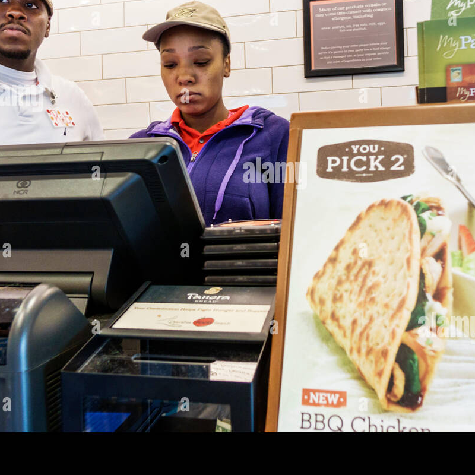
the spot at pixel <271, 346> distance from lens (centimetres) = 77.7
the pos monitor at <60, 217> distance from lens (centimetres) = 88.9
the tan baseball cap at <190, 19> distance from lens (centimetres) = 158.8
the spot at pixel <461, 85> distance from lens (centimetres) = 87.1
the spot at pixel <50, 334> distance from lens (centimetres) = 80.3
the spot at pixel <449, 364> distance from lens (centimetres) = 70.4
